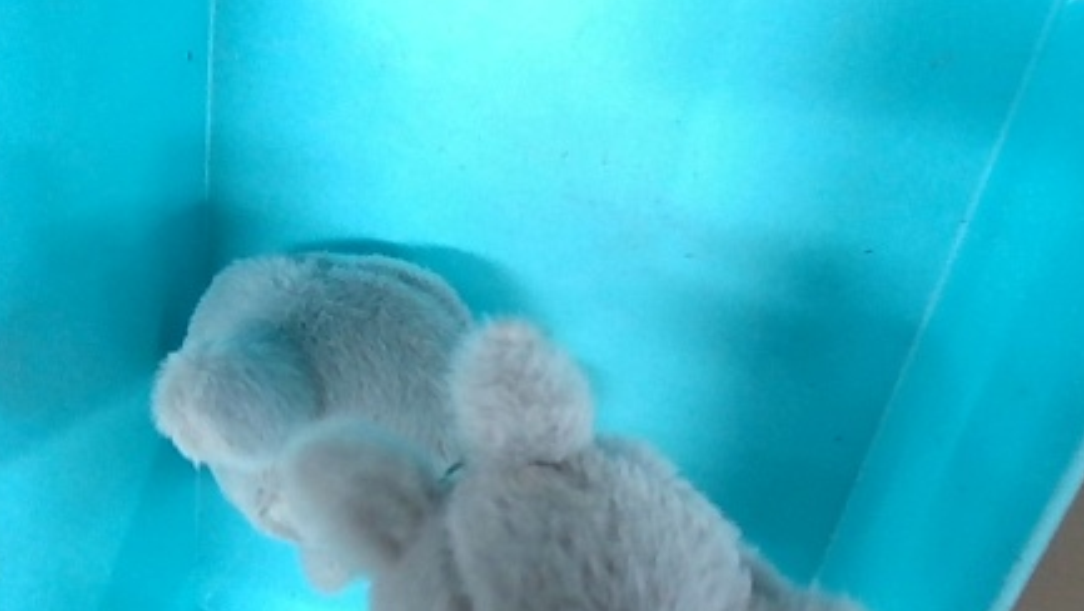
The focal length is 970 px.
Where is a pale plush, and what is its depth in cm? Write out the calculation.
Location: (299, 339)
Edges: (225, 492), (420, 269)
Apparent size = √((420 - 225)² + (492 - 269)²) = 296 px
True size ≈ 8.0 cm
Depth = focal length × true size / apparent size = 970 × 8.0 / 296 = 26.2 cm
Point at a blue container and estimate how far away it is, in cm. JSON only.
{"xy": [854, 133], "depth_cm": 26.7}
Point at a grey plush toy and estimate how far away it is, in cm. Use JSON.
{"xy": [567, 607], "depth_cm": 13.9}
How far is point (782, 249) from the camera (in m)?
0.28
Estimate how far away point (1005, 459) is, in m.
0.23
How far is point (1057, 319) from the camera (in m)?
0.22
